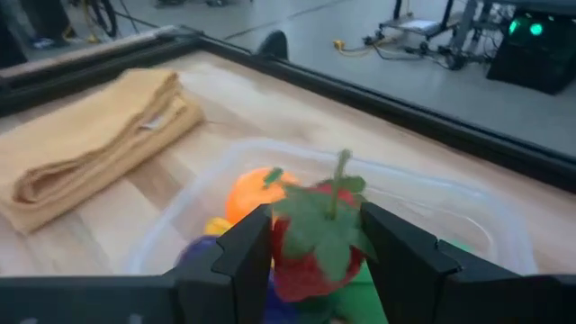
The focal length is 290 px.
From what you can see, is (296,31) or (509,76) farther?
(296,31)

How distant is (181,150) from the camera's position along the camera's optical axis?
282mm

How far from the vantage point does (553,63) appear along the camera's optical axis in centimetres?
188.6

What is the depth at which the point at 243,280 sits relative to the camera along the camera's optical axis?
0.212 ft

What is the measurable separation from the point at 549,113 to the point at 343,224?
238.7cm

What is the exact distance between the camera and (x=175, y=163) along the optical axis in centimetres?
26.8

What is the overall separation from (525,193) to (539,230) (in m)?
0.037

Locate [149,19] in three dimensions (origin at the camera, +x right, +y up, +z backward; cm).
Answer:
(-172.6, 180.4, -360.9)

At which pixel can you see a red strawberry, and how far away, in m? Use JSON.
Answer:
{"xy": [315, 252], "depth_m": 0.089}

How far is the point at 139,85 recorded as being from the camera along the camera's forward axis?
308 millimetres

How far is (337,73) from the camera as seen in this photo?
7.832 ft

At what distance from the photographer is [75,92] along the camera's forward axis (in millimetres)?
383

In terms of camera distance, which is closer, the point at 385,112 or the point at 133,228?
the point at 133,228

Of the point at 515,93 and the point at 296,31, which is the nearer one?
the point at 515,93

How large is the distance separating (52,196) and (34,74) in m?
0.281

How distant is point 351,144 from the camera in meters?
0.281

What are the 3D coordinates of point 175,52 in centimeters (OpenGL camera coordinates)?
(-18.0, 17.8, -46.5)

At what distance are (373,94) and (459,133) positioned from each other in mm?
96
